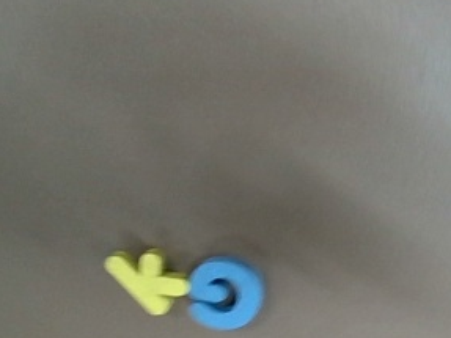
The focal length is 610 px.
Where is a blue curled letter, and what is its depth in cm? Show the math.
Pixel: (227, 285)
Edges: (190, 293), (263, 293)
Apparent span = 263 - 190 = 73 px
Real span ≈ 3.2 cm
Distance = focal length · real span / apparent span = 610 · 3.2 / 73 = 26.7 cm
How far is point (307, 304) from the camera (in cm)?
26.9
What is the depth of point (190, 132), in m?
0.256
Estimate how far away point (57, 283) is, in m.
0.276
